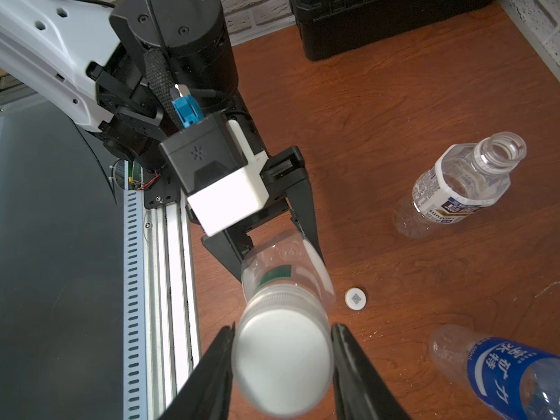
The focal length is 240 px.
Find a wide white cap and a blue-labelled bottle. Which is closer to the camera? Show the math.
Wide white cap: at (281, 352), depth ≈ 8.1 cm
Blue-labelled bottle: at (524, 381), depth ≈ 18.2 cm
Comparison: 8.1 < 18.2
Closer to the camera: wide white cap
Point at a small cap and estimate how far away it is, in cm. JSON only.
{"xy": [356, 298], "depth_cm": 35.4}
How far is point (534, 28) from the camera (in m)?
0.439
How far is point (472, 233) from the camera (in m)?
0.367
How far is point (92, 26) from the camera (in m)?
0.196
